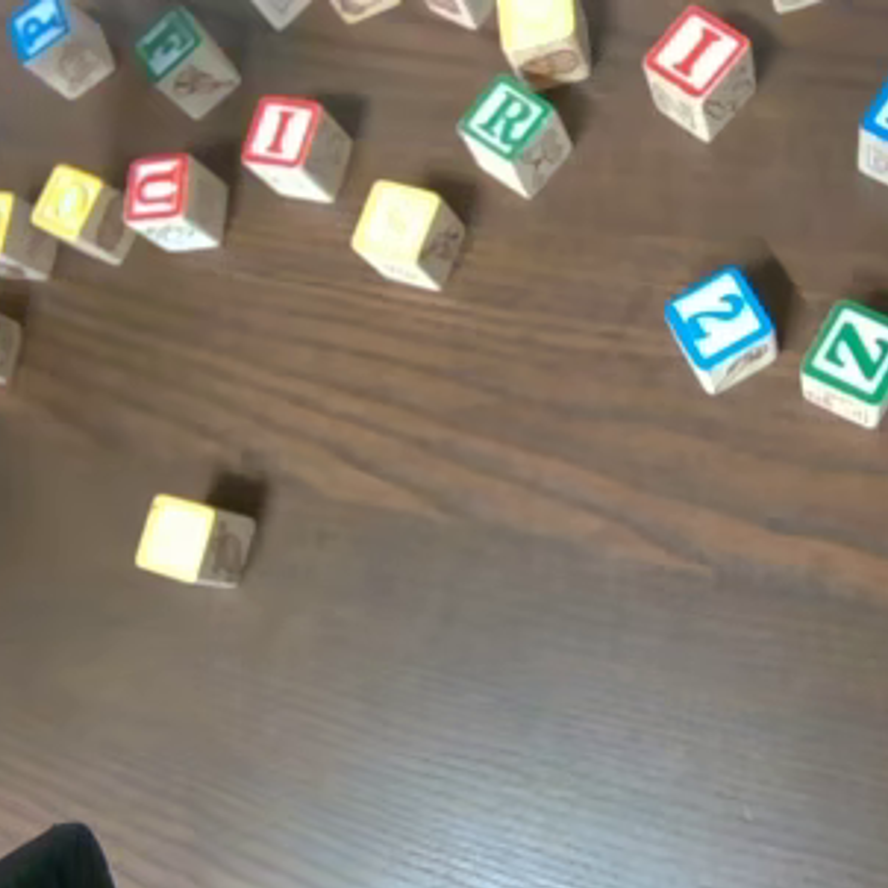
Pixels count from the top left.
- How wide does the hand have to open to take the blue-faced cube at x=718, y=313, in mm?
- approximately 32 millimeters
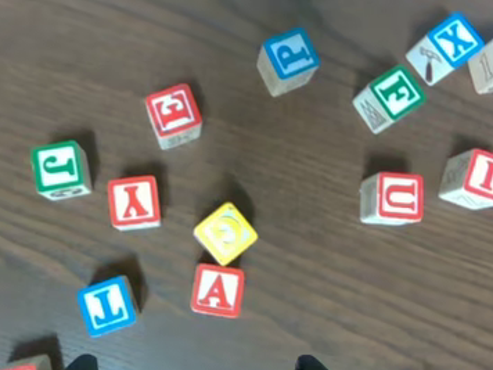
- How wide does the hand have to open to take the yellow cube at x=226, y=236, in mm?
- approximately 31 millimeters
